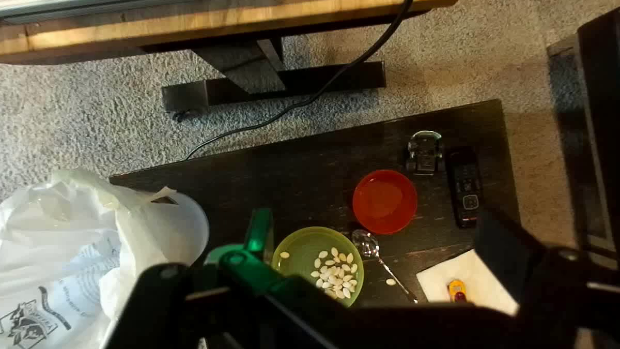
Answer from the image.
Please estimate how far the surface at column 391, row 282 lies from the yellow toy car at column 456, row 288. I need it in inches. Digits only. 4.8
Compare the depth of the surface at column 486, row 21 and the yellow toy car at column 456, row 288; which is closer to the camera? yellow toy car at column 456, row 288
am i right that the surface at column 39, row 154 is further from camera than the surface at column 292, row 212 Yep.
